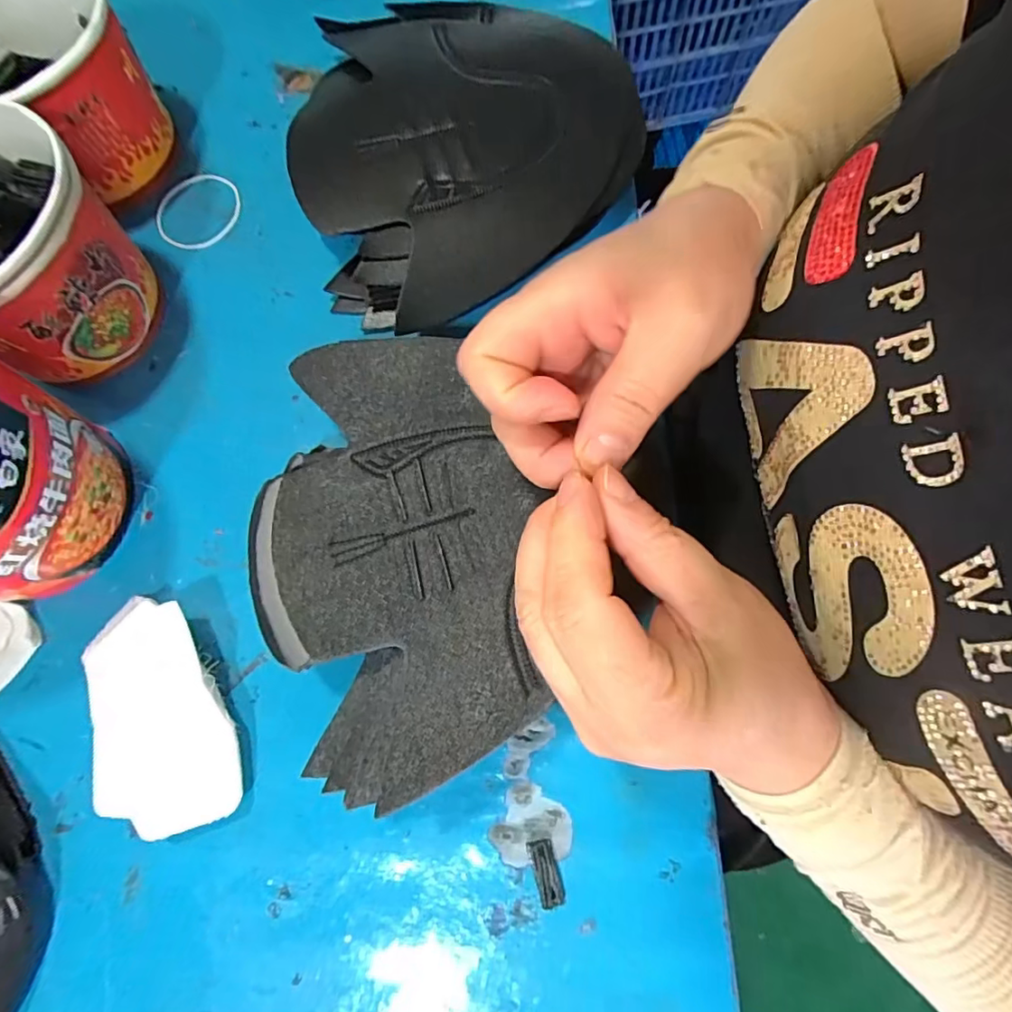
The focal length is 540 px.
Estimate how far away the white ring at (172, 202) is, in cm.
35.3
